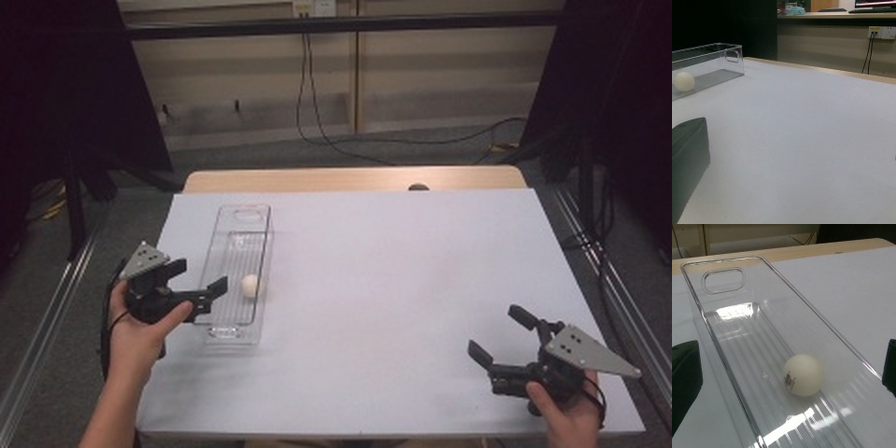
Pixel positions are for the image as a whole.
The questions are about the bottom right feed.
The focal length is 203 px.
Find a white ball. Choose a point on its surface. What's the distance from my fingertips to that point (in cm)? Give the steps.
Where the fingertips would meet: pixel (790, 347), depth ≈ 11.2 cm
White ball: pixel (803, 374), depth ≈ 18.1 cm
Forward = object depth - fingertip depth = 18.1 - 11.2 = 6.9 cm
Right of the fingertips ≈ 1.8 cm
Down from the fingertips ≈ 2.8 cm
Straight-line distance = sqrt(forward^2 + right^2 + down^2) = sqrt(6.9^2 + 1.8^2 + 2.8^2) = 7.7 cm
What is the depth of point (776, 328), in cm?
27.0
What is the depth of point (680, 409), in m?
0.072
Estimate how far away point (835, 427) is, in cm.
18.7
